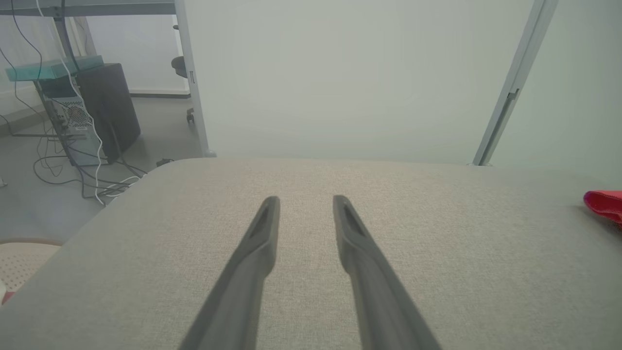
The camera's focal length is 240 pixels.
Of the spot at 85,182 and the spot at 134,136, the camera is farther from the spot at 134,136.
From the lens, the spot at 307,295 is about 25 centimetres away.
In this image, the depth of the spot at 313,306 is roughly 24 centimetres.
From where the picture was taken, the spot at 298,18 is about 68 centimetres away.
The image puts the spot at 440,106 at a depth of 78 centimetres.
A string stretched from the spot at 134,136 to the spot at 171,270 would measure 188 centimetres.
